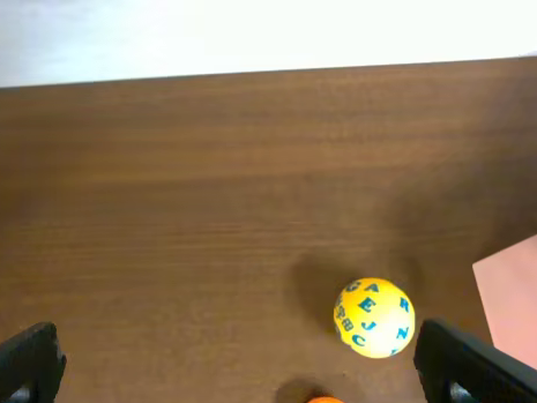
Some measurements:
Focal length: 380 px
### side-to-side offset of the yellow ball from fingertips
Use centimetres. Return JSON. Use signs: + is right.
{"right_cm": 10.4}

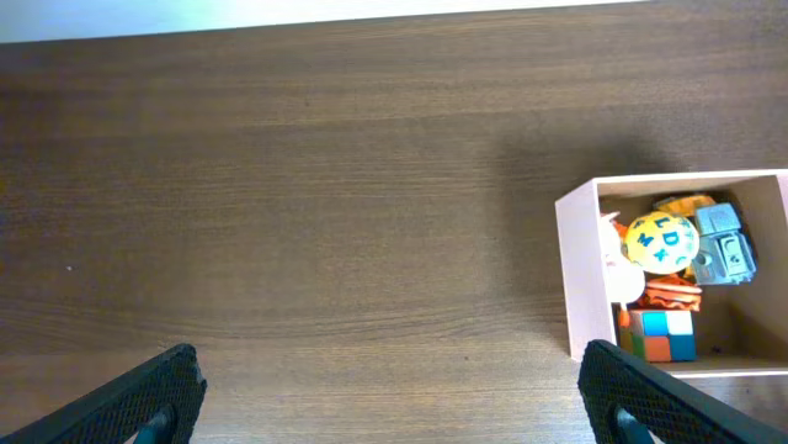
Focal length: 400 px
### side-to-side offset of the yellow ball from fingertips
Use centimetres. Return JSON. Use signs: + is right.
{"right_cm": 26.6}

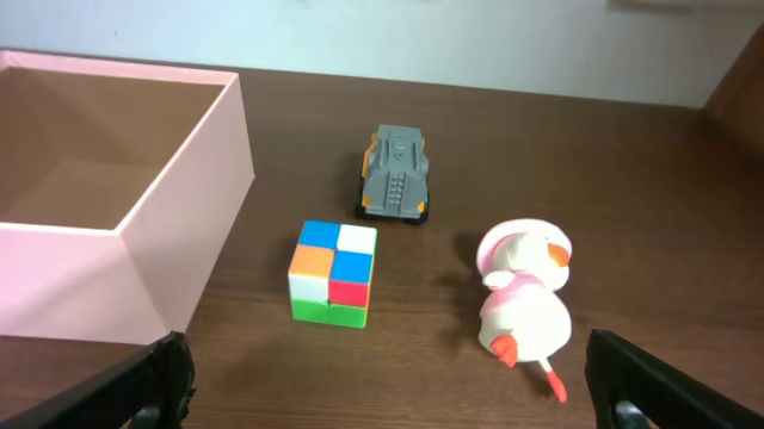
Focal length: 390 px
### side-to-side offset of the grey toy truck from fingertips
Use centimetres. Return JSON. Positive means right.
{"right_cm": 1.1}

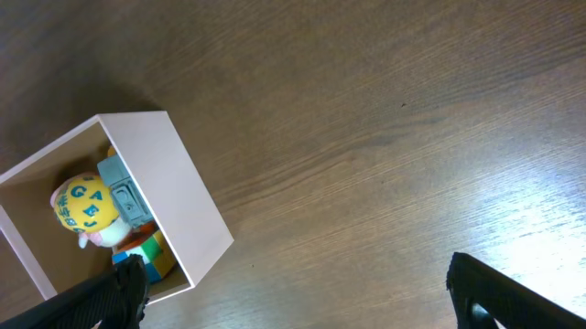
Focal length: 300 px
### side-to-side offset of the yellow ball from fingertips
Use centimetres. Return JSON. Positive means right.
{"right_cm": -22.4}

